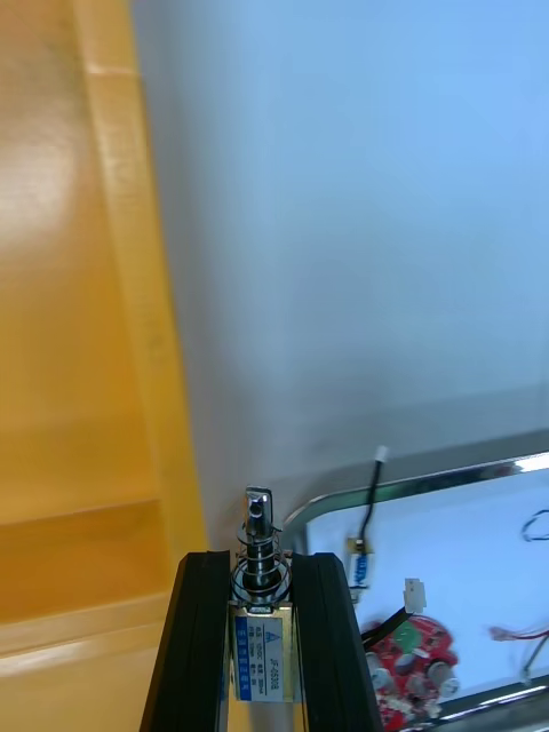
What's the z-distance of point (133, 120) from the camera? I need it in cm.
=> 14 cm
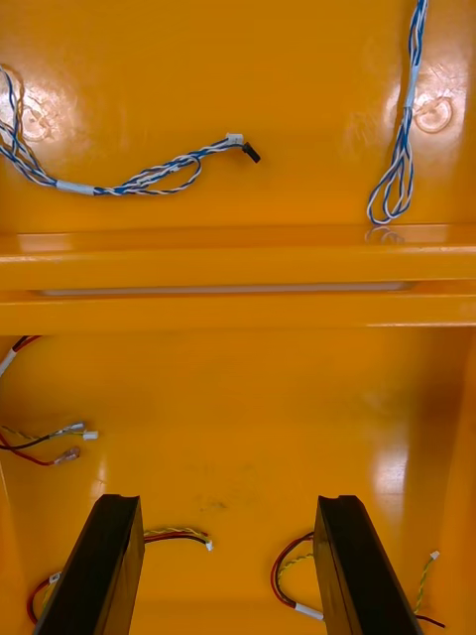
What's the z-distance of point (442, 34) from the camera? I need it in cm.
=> 19 cm
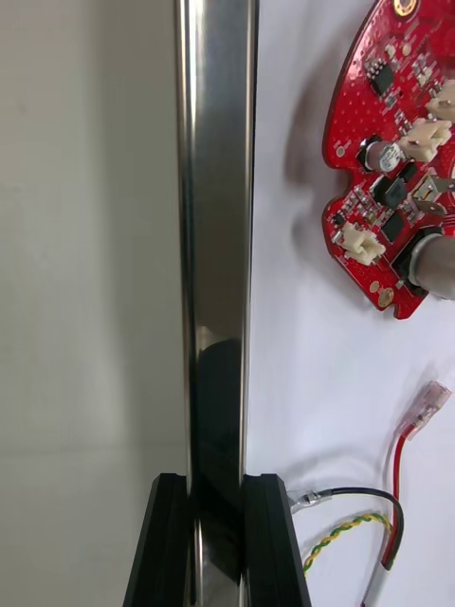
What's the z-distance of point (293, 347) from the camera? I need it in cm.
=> 14 cm
